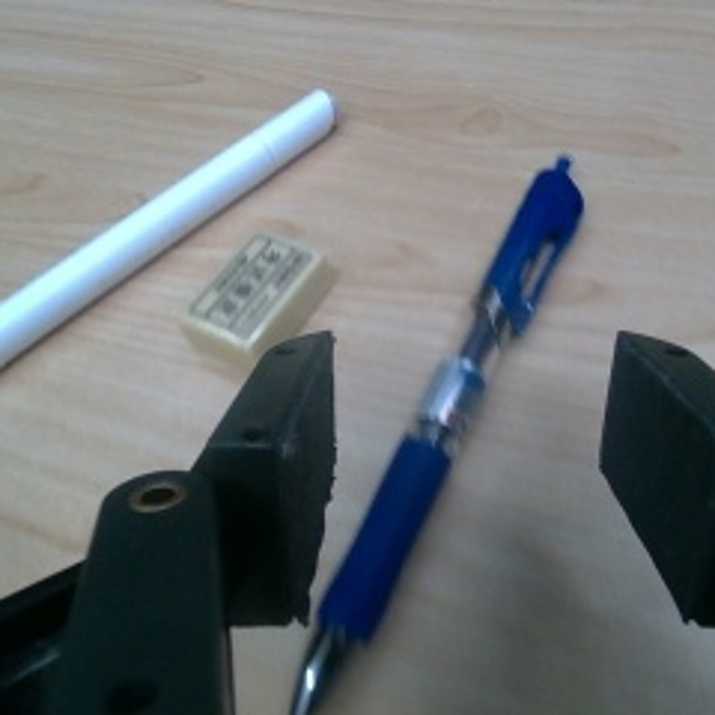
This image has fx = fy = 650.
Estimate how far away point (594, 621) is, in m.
0.117
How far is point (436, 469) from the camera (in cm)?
12.8
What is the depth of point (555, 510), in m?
0.130
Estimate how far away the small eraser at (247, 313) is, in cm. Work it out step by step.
True span: about 3.3 cm
Edge pixels: (214, 350), (307, 249)
Apparent span = sqrt((307 - 214)^2 + (350 - 249)^2) = 137 px
Distance from the camera = focal length * true span / apparent span = 650 * 3.3 / 137 = 15.7 cm
